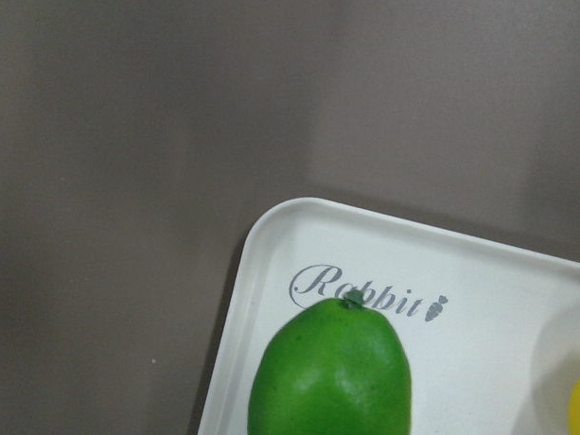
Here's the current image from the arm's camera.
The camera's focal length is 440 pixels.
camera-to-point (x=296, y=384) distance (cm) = 13
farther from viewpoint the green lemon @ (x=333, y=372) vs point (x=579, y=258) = point (x=579, y=258)
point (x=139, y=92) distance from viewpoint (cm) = 24
